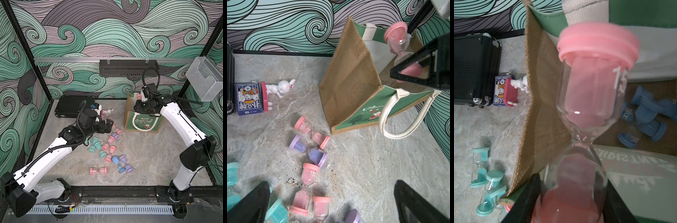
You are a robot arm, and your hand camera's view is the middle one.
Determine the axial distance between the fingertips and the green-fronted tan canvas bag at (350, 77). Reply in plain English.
The fingertips would draw level with the green-fronted tan canvas bag at (350, 77) after a forward move of 9.3 inches.
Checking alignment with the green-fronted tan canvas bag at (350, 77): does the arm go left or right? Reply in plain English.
Relative to the end effector, the green-fronted tan canvas bag at (350, 77) falls on the right.
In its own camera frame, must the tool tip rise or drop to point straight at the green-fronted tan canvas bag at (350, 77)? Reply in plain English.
For pointing at the green-fronted tan canvas bag at (350, 77), the required shift in the wrist image is up.
